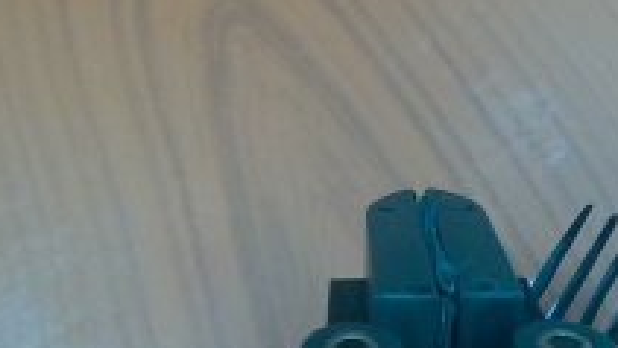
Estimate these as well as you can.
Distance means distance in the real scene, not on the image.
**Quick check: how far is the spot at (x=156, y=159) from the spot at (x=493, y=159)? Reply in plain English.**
The vector from the spot at (x=156, y=159) to the spot at (x=493, y=159) has a length of 0.089m.

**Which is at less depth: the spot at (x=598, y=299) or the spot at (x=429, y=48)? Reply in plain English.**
Of the spot at (x=598, y=299) and the spot at (x=429, y=48), the lower depth value goes to the spot at (x=598, y=299).

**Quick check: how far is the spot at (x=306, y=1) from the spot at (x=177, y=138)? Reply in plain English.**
The vector from the spot at (x=306, y=1) to the spot at (x=177, y=138) has a length of 0.057m.

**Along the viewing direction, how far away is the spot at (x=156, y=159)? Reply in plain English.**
The distance from the camera to the spot at (x=156, y=159) is 0.174m.

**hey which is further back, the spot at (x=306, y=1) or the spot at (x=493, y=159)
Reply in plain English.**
Of the two, the spot at (x=306, y=1) and the spot at (x=493, y=159), the farther is the spot at (x=306, y=1).

